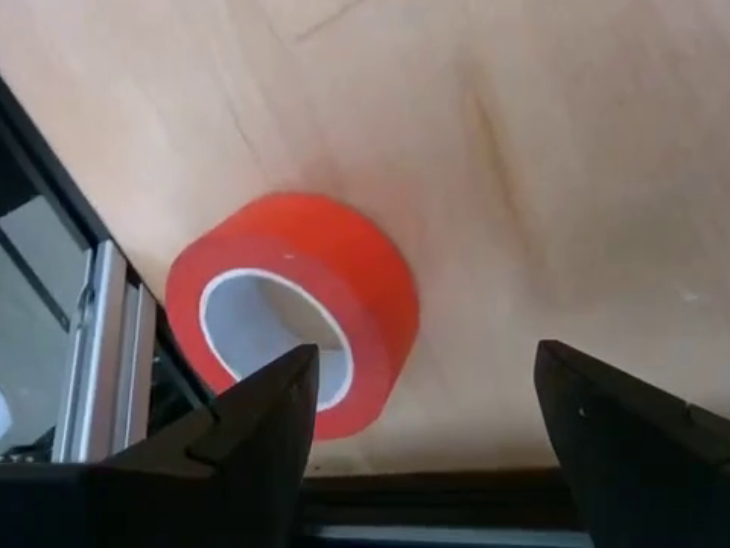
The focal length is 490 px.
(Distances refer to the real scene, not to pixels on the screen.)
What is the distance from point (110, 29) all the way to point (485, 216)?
0.10 m

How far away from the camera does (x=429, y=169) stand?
0.10 metres

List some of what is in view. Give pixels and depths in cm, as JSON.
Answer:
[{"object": "red tape roll", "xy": [292, 311], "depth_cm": 13.6}, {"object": "black frame rail", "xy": [19, 121], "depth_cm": 14.3}]

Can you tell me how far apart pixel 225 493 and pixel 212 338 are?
71 mm

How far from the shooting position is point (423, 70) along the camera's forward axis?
0.09m

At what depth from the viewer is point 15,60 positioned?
13.2cm

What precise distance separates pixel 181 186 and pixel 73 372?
6.9 centimetres

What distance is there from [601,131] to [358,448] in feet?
0.39

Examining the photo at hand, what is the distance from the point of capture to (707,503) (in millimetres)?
57

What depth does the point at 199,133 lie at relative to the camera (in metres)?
0.12

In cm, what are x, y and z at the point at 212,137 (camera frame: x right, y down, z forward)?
(-3.7, -3.3, 12.0)

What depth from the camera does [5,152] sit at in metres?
0.15

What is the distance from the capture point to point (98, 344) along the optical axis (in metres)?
0.15

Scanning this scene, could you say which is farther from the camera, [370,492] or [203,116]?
[370,492]

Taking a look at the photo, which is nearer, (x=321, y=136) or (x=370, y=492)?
(x=321, y=136)

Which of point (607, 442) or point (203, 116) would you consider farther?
point (203, 116)

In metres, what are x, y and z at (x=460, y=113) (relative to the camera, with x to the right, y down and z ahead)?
(0.018, -0.031, 0.095)

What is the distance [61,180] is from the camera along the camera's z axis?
148 millimetres
